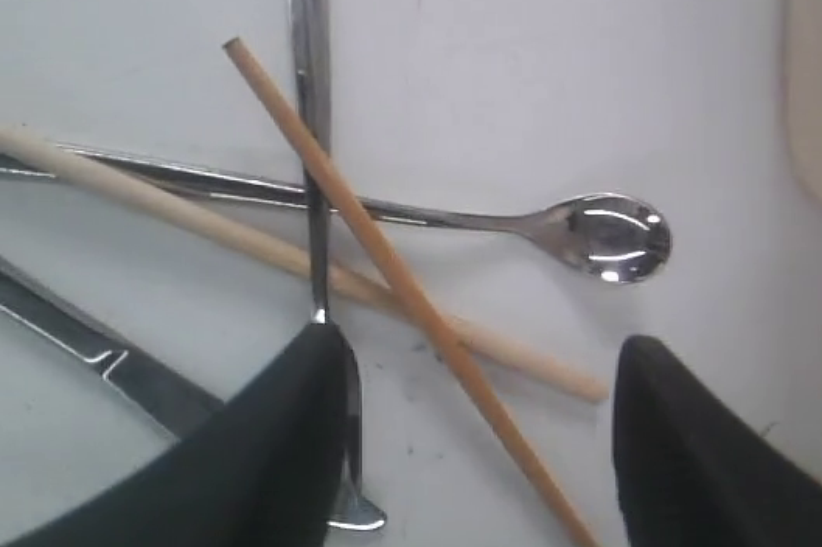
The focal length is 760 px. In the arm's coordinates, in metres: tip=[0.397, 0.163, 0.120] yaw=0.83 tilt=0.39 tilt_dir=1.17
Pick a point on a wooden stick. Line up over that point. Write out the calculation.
Wooden stick: at (322, 171)
Going straight down, the gripper lands at: (345, 240)
Gap right in the image ~ -0.008 m
Gap up in the image ~ 0.022 m
Image right, in the arm's axes = (cos(yaw), sin(yaw)) = (cos(0.83), sin(0.83)) = (0.675, 0.738)
Image up, in the arm's axes = (-sin(yaw), cos(yaw)) = (-0.738, 0.675)
Move = gap right * image right + gap up * image up = -0.008 * (0.675, 0.738) + 0.022 * (-0.738, 0.675) = (-0.022, 0.009) m
New position = tip + move = (0.397, 0.163) + (-0.022, 0.009) = (0.375, 0.172) m
Distance to move = sqrt((-0.022)**2 + 0.009**2) = 0.024 m
Already lined up (within 0.02 m)? 0.024 >= 0.02, so no
